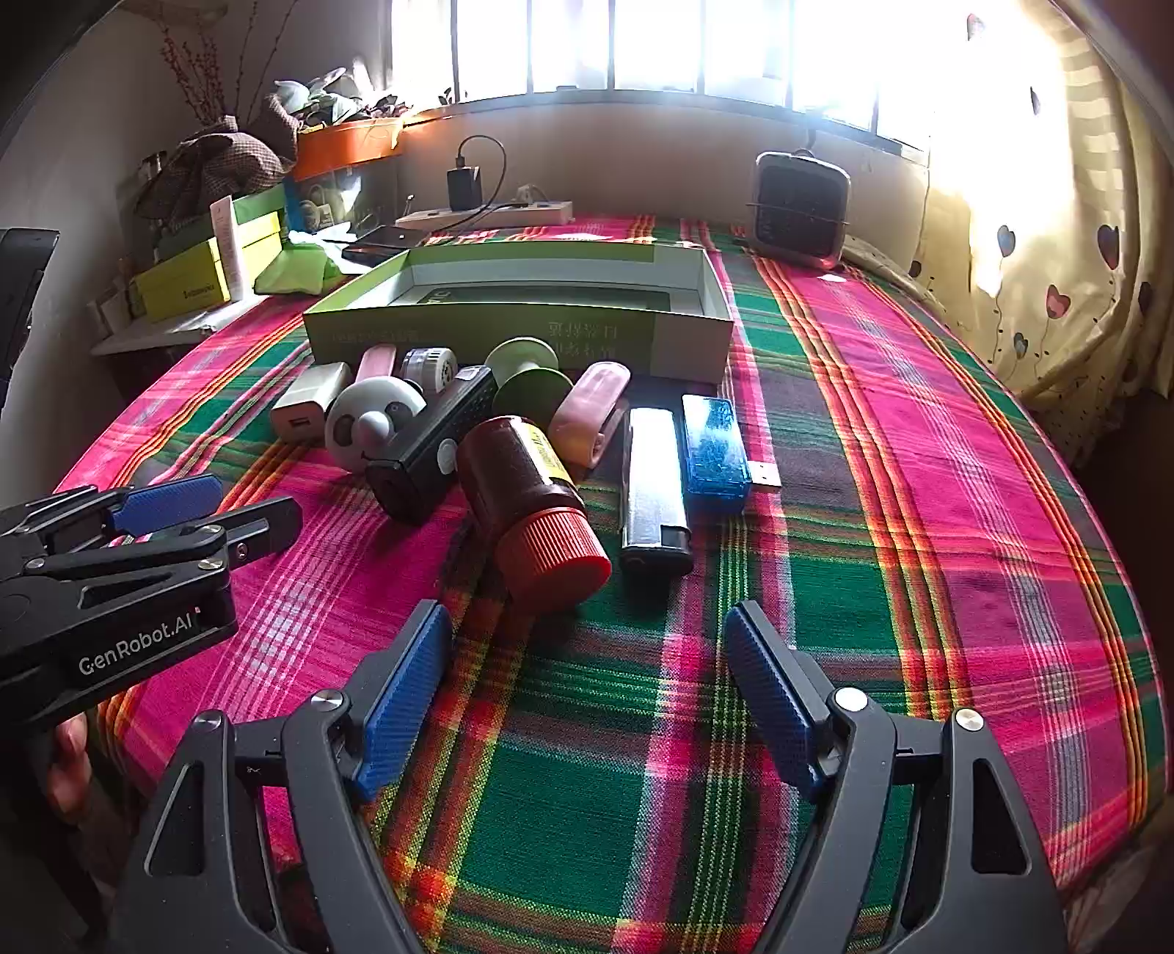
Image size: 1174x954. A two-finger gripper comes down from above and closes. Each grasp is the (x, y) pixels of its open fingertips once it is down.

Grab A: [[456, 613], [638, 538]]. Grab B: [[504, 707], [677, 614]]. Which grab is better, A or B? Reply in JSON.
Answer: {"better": "A", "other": "misses"}

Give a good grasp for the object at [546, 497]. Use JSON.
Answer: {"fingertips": [[448, 558], [602, 506]]}

